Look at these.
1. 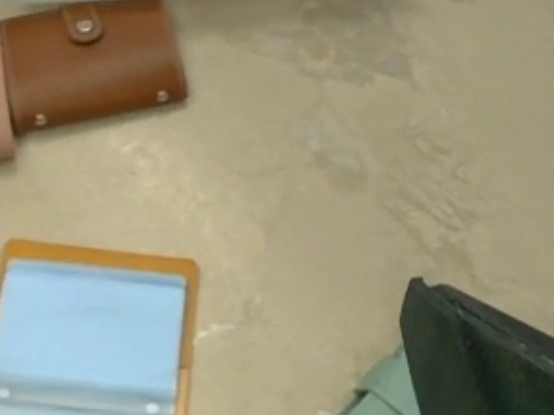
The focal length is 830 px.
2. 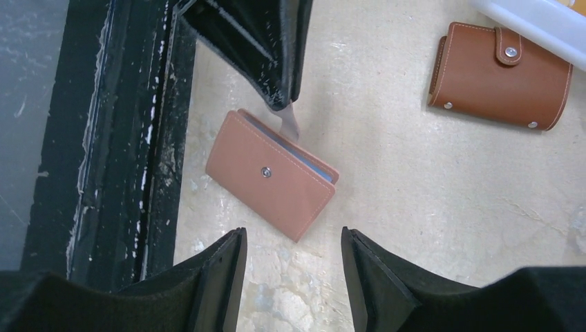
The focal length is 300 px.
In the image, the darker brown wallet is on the right.
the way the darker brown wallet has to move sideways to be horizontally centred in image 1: right.
